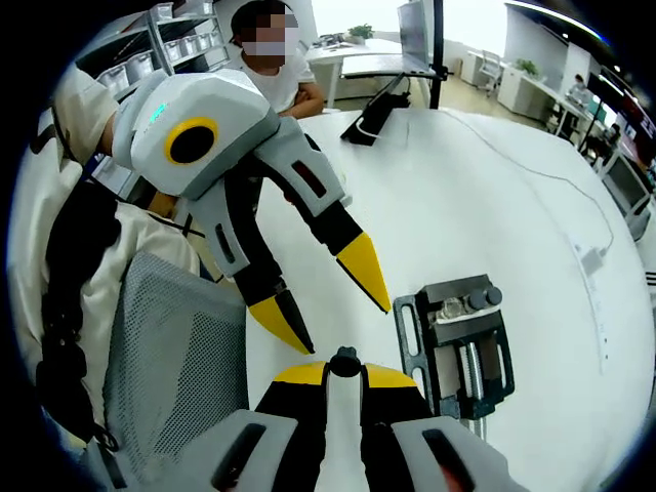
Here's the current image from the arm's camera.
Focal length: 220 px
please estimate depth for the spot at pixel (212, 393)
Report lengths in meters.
Somewhere near 0.200 m.

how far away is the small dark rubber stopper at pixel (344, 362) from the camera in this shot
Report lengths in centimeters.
Somewhere near 11.6 cm.

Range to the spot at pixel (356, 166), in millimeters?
I'd estimate 366 mm.

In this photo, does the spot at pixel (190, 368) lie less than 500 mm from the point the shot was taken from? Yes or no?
yes

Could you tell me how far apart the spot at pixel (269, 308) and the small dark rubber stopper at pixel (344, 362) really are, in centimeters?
5.5 cm

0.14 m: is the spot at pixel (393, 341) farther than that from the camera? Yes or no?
yes

